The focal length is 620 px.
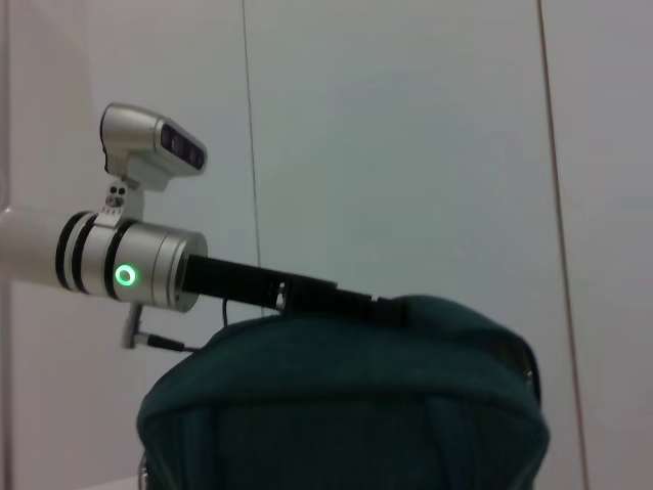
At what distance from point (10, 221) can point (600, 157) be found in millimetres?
431

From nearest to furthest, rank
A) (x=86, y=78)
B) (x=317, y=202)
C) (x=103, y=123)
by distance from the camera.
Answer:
(x=103, y=123), (x=317, y=202), (x=86, y=78)

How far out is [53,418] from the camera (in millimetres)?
1108

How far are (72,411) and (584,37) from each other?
0.965 m

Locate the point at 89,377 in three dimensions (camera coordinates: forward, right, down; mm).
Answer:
(1029, -388, 218)

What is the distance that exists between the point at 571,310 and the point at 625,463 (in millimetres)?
122

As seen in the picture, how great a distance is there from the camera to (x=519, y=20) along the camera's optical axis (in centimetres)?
53.3

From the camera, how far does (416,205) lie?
60.4 cm

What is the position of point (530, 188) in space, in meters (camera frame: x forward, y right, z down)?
(0.527, 0.174, -0.048)

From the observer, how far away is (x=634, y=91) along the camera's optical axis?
475 millimetres

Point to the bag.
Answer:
(347, 410)

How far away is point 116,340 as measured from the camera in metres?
0.977

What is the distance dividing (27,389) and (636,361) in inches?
42.78

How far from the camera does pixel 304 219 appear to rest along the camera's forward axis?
70.7 cm

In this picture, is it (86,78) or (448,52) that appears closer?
(448,52)

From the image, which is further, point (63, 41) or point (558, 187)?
point (63, 41)

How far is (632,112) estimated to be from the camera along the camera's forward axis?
0.477 meters

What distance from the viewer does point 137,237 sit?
39.9cm
